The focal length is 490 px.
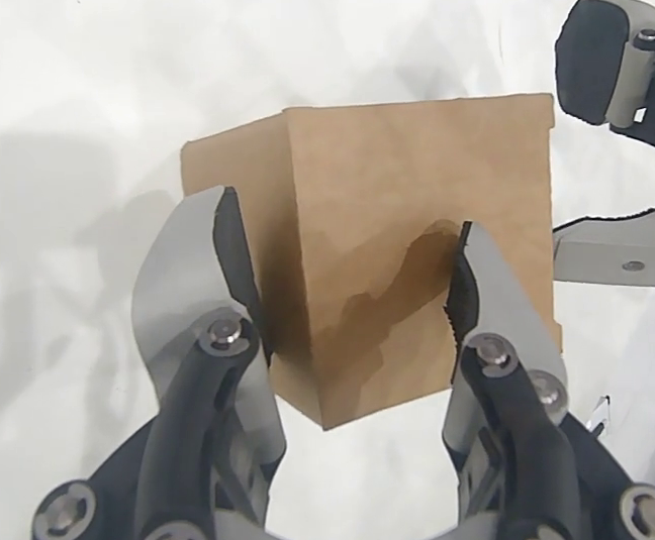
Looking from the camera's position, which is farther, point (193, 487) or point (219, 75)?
point (219, 75)

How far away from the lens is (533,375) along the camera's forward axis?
88mm

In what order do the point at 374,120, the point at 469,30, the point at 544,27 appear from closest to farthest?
the point at 374,120
the point at 469,30
the point at 544,27

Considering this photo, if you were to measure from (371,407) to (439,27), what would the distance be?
7.79 inches

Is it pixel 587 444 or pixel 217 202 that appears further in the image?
pixel 217 202

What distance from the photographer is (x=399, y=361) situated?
13.2cm

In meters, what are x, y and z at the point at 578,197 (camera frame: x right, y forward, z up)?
(0.184, 0.338, 0.053)

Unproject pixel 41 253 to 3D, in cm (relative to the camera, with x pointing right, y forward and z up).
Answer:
(-8.9, 15.4, 0.5)

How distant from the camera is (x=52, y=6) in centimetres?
14.5

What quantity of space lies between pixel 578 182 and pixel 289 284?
0.29m

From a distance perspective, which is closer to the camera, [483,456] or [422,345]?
[483,456]

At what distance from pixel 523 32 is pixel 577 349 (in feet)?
0.78

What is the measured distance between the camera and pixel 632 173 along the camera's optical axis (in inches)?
15.23

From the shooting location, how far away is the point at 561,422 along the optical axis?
85 mm

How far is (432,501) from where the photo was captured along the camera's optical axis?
28.0cm

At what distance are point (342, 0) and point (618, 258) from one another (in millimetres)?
154

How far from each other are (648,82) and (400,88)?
110 millimetres

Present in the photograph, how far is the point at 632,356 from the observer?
1663 mm

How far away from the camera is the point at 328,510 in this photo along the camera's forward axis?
23.6cm

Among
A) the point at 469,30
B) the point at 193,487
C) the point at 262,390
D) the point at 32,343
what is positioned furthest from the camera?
the point at 469,30

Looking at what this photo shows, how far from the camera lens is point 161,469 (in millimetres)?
72

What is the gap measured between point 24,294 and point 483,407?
5.50 inches

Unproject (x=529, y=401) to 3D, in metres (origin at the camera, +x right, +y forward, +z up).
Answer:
(0.034, 0.081, -0.022)
